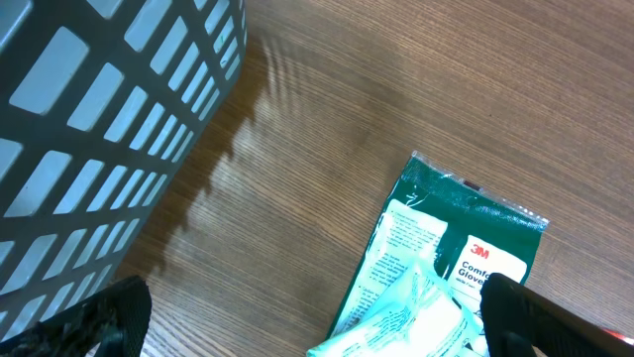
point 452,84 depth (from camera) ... 298mm
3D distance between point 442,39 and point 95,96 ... 292mm
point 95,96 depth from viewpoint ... 115mm
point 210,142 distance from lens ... 283mm
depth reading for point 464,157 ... 291mm
